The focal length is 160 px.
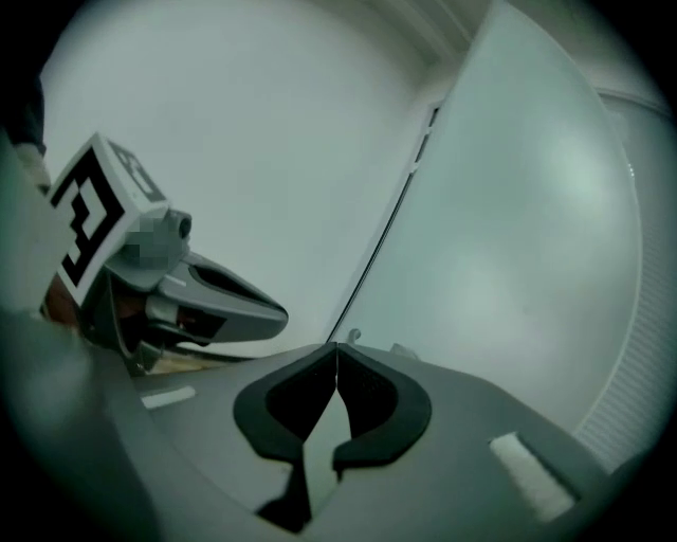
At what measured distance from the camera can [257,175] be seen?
615 mm

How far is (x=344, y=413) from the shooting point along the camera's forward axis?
0.644 metres

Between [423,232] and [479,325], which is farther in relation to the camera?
[423,232]

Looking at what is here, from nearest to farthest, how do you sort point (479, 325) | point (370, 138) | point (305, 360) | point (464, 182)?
point (305, 360)
point (479, 325)
point (464, 182)
point (370, 138)

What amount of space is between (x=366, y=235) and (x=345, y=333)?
0.565m

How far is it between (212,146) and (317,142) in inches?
19.47

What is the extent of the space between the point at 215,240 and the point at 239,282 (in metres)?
0.702

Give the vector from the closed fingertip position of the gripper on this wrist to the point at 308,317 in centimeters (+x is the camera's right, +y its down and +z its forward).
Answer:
(-18.1, 24.0, 81.0)

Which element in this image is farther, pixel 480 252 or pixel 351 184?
pixel 351 184

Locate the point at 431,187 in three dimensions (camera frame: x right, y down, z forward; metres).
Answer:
(0.455, -0.400, 0.685)

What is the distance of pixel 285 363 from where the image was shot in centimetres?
7.4

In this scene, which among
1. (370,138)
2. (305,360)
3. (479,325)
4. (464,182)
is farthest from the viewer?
(370,138)

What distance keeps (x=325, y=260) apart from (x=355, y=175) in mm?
493

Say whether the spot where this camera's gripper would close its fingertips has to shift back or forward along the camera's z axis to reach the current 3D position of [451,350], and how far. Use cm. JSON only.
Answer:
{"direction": "forward", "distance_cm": 33.0}

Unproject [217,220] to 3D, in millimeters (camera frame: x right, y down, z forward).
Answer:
(-548, -212, 597)

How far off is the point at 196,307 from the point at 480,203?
80.2 centimetres

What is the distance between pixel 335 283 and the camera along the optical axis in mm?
909

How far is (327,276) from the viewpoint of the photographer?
2.894 ft

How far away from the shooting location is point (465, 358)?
0.392 metres

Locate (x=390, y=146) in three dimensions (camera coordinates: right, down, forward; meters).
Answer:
(0.304, -0.724, 0.793)

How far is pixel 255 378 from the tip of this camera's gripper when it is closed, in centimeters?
5.8

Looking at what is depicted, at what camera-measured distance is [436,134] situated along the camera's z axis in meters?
0.720

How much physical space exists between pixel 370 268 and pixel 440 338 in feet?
1.583

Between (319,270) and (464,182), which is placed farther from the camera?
(319,270)

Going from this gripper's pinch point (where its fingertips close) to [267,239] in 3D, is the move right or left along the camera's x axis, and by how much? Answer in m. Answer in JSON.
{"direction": "left", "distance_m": 0.343}

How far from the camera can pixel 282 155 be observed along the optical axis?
633 millimetres

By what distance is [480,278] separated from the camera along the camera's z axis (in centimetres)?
43.3
